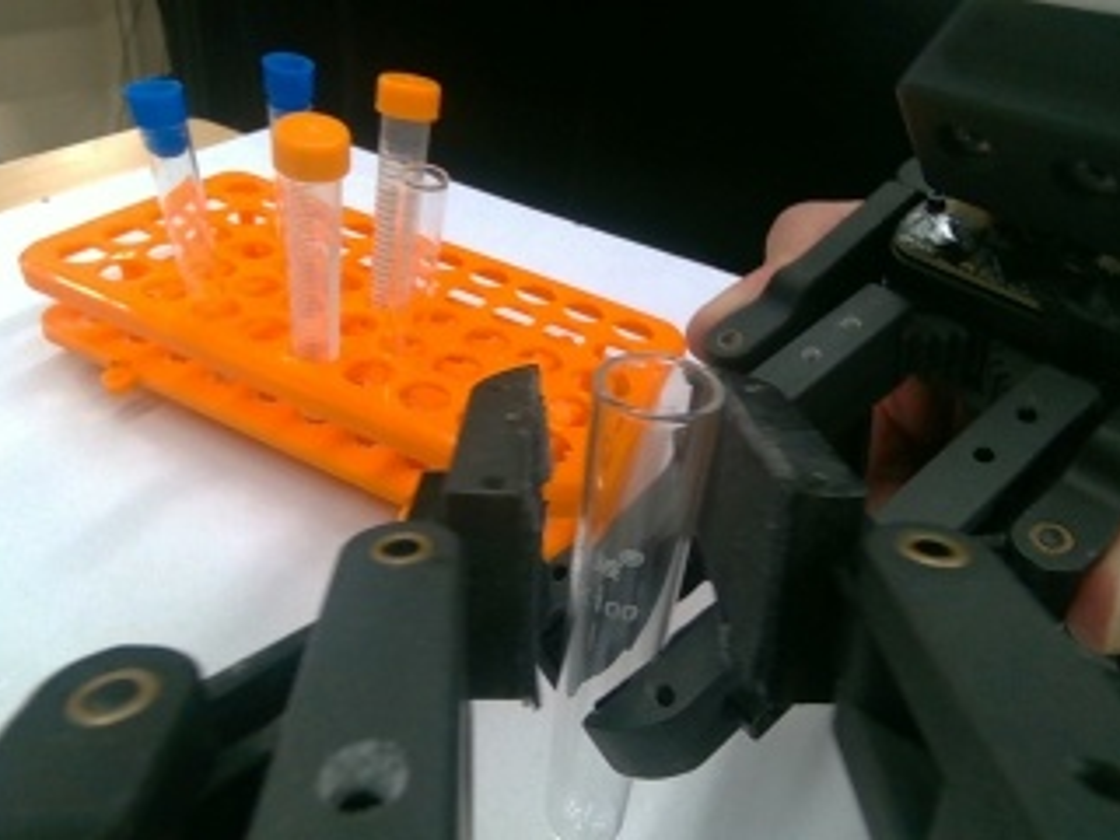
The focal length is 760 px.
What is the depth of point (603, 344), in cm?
30.1
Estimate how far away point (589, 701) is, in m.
0.11
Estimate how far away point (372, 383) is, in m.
0.27
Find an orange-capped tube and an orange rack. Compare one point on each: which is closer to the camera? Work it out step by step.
Orange-capped tube: at (313, 138), depth ≈ 20.7 cm
Orange rack: at (358, 411), depth ≈ 25.0 cm
Comparison: 20.7 < 25.0
Closer to the camera: orange-capped tube
